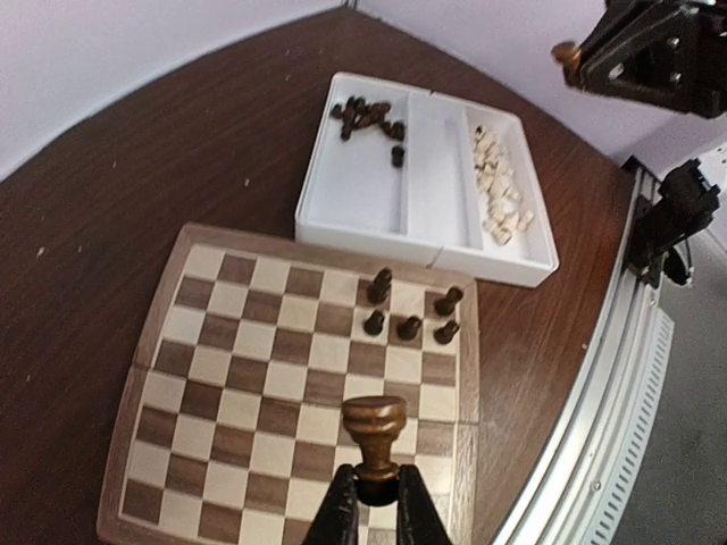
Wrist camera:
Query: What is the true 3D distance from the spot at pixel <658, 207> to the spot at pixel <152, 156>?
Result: Around 68.8 centimetres, point to point.
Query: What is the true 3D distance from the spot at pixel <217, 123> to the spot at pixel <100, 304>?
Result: Around 27.3 centimetres, point to point.
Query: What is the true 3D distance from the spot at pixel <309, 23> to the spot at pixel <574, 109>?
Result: Around 54.1 centimetres, point to point.
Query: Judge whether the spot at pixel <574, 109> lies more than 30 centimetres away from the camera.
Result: Yes.
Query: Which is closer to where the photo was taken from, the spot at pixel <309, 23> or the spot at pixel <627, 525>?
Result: Should be the spot at pixel <627, 525>.
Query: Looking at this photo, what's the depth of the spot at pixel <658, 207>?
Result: That's 44.7 centimetres.
